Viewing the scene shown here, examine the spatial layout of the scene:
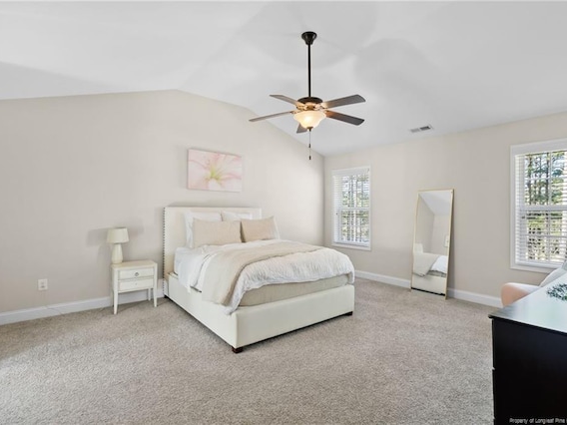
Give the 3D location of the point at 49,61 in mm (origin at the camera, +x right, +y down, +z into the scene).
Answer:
(-2126, -1378, 2955)

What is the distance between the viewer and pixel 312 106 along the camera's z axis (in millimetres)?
2741

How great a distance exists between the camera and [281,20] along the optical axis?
2.81m

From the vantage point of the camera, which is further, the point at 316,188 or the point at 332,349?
the point at 316,188

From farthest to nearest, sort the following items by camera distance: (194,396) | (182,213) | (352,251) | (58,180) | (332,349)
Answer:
(352,251) > (182,213) > (58,180) > (332,349) > (194,396)

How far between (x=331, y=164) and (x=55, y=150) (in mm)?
4346

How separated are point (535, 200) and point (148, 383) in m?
4.44

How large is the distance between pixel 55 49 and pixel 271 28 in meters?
1.87

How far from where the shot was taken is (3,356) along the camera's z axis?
2.75 m

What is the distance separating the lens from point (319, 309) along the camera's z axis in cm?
331

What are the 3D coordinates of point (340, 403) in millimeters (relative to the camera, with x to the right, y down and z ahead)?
(378, 1251, 2033)

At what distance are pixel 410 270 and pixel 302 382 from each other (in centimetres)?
321

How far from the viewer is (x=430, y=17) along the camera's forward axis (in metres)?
2.54

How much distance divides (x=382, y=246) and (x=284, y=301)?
9.28 feet

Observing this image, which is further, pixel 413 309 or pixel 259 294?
pixel 413 309

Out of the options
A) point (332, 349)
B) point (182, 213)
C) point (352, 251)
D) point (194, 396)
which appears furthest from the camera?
point (352, 251)

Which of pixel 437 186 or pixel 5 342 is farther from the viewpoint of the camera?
pixel 437 186

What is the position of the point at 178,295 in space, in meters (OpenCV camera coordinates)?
(-1.31, 1.04, 3.98)

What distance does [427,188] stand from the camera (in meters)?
4.66

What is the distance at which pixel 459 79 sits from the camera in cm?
324

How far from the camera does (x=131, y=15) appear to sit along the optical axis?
2483mm

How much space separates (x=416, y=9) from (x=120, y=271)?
4008 millimetres

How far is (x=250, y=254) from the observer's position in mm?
3116
